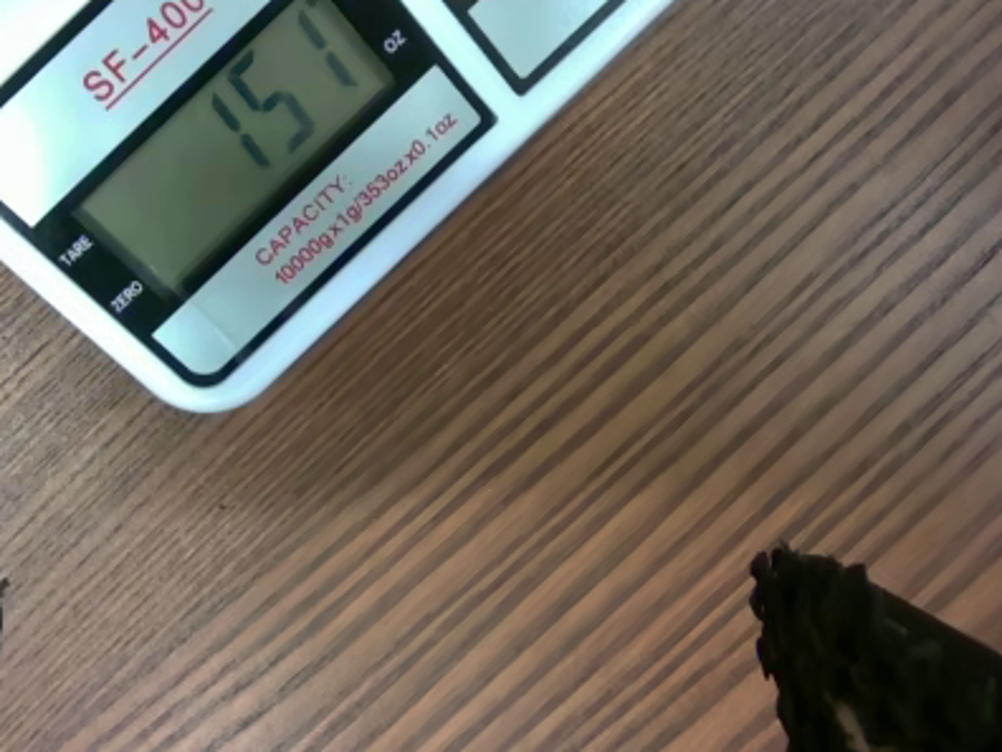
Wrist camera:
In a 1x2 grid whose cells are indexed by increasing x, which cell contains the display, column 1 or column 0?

column 0

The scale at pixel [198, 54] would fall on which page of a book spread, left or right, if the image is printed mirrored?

right

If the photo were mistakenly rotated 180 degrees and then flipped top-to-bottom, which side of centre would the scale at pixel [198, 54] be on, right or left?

right

